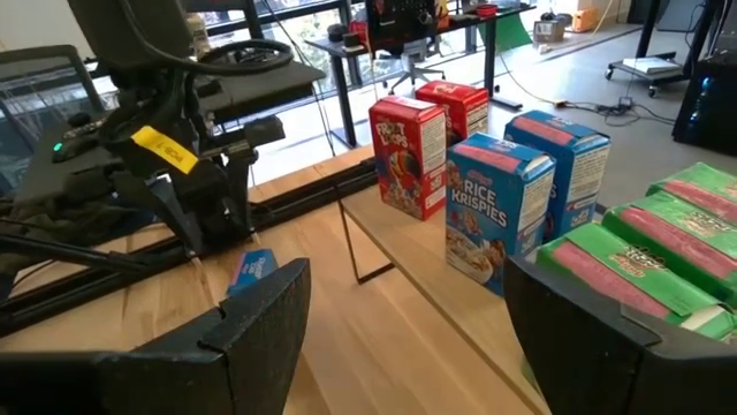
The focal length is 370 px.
Does the TCP fall short of the blue cereal box at (500,171) after 0.3 meters along its heading? Write 1 for yes and 0 for no.
0
What's the camera's distance to the red box at (408,120)? Tell me briefly.
The red box at (408,120) is at a depth of 0.368 meters.
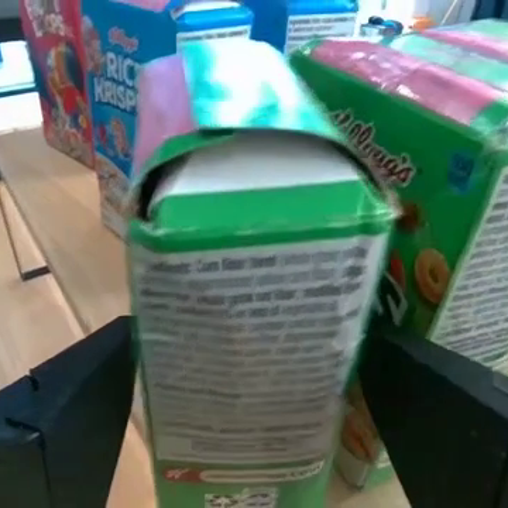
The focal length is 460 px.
What's the camera's distance to the green cereal box at (498,133)? Tell me briefly.
The green cereal box at (498,133) is at a depth of 0.080 meters.
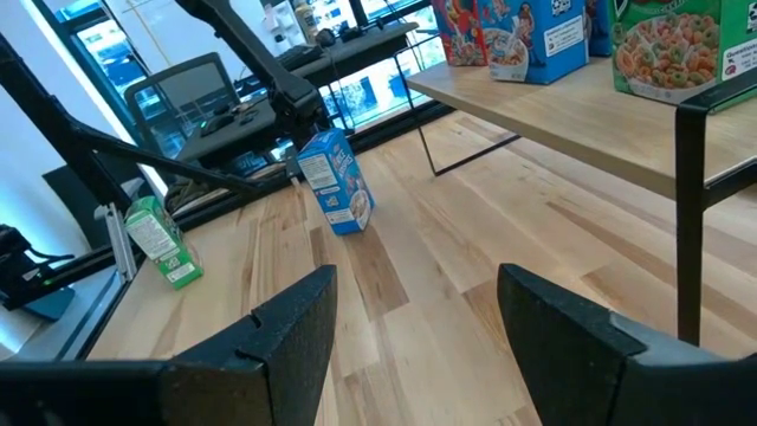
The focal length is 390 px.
What's the camera's distance to the blue cereal box at (327,161)? Tell me briefly.
The blue cereal box at (327,161) is at a depth of 0.459 meters.
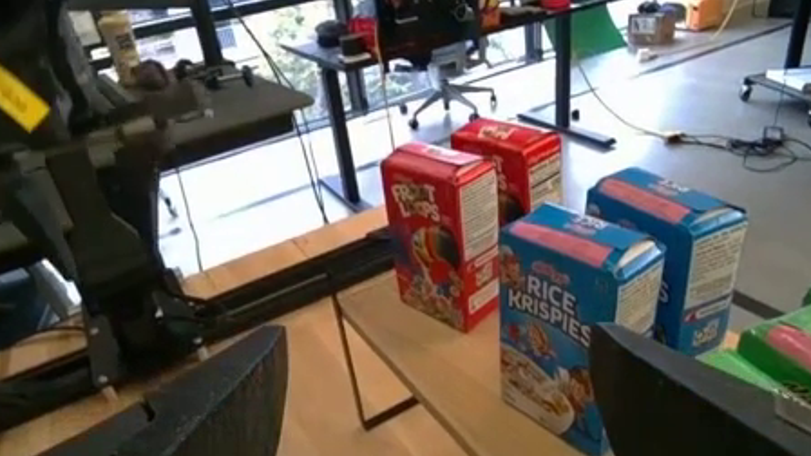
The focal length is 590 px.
What's the camera's distance to the red box at (437,180)? Tell me briefly.
The red box at (437,180) is at a depth of 0.386 meters.
